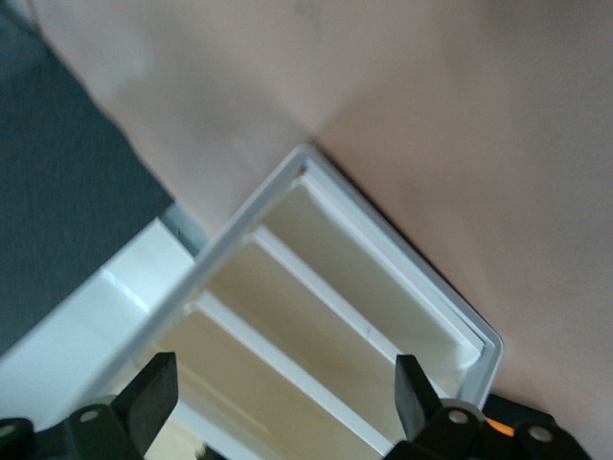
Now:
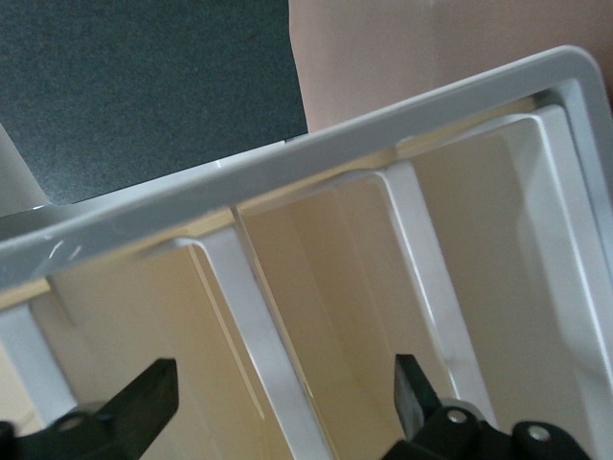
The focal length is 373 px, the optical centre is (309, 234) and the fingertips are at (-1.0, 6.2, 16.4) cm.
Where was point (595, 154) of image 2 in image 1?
[341, 193]
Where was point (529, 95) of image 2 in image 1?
[295, 171]
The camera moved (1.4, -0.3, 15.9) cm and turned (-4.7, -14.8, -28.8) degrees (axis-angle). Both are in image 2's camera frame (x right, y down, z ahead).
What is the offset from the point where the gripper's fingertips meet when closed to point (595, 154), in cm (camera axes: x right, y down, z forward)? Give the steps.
Match in image 1: (341, 193)
Lens distortion: small
Corrected for the turn = (341, 193) rotated by (4.7, 14.8, 28.8) degrees = (465, 206)
Disparity in x = 465 - 595 = -130 px
Pixels from centre = 465 - 309 = 156 px
Depth = (focal length * move right - pixels from centre * move ahead) / disparity = (373 * 1.4 - 156 * 15.9) / (-130) = (522.2 - 2480.4) / (-130) = -1958.2 / (-130) = 15.1 cm
Right of the camera = (x - centre x) * depth / focal length = (595 - 309) * 15.1 / 373 = 11.6 cm
Down from the camera = (y - centre y) * depth / focal length = (154 - 234) * 15.1 / 373 = -3.2 cm
From the fingertips = (right, down, depth) - fingertips = (11.6, -3.2, 15.1) - (-1.0, 6.2, 16.4) = (12.6, -9.4, -1.3) cm
Would closing now pinch that exact spot? no
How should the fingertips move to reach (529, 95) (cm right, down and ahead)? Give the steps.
Match in image 1: (295, 171)
Lens distortion: small
Corrected for the turn = (295, 171) rotated by (4.7, 14.8, 28.8) degrees = (431, 163)
Disparity in x = 431 - 529 = -98 px
Pixels from centre = 431 - 309 = 122 px
Depth = (focal length * move right - pixels from centre * move ahead) / disparity = (373 * 1.4 - 122 * 15.9) / (-98) = (522.2 - 1939.8) / (-98) = -1417.6 / (-98) = 14.5 cm
Right of the camera: about 8.7 cm
Down from the camera: about -5.5 cm
From the fingertips = (right, down, depth) - fingertips = (8.7, -5.5, 14.5) - (-1.0, 6.2, 16.4) = (9.7, -11.7, -1.9) cm
Would closing now pinch that exact spot? no
